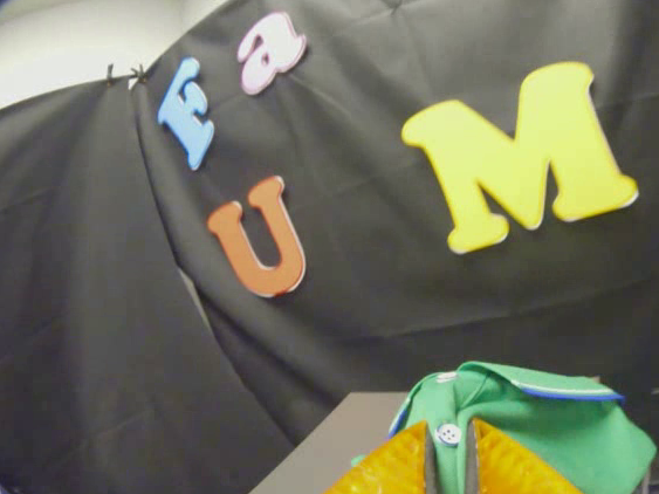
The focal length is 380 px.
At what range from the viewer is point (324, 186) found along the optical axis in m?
0.824

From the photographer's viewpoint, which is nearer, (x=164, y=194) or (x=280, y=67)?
(x=280, y=67)

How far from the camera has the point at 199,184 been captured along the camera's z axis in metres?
1.058

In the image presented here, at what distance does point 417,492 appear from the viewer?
8.3 cm

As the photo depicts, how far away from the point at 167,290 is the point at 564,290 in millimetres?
1035

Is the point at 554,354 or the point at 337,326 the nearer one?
the point at 554,354

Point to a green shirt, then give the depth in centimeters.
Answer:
(569, 430), 11.2 centimeters

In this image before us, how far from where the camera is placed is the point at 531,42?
1.671 ft

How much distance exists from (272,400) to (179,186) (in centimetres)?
80.9

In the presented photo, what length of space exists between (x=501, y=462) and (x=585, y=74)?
68.2 centimetres

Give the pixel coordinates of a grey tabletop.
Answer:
[322,464]

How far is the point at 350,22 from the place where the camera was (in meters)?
0.693

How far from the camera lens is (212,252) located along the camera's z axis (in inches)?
42.76

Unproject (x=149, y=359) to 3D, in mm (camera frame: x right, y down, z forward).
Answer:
(-524, 322, 904)

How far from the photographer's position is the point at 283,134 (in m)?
0.853

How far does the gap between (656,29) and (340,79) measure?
2.112ft

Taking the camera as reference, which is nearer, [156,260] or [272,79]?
[272,79]

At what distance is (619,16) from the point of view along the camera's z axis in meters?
0.396

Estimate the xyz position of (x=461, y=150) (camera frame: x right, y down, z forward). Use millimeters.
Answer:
(229, -206, 636)
